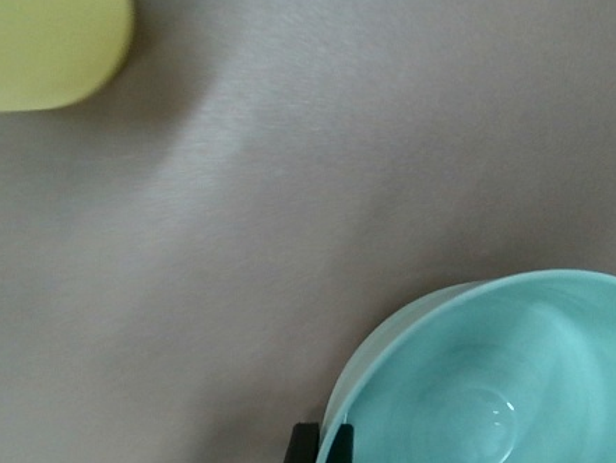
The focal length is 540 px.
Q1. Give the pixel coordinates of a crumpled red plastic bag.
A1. I'd need a view that shows the crumpled red plastic bag, and this one doesn't.

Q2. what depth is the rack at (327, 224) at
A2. I don't see a rack.

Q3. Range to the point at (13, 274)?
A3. About 6.8 in

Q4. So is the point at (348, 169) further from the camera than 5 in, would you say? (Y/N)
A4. Y

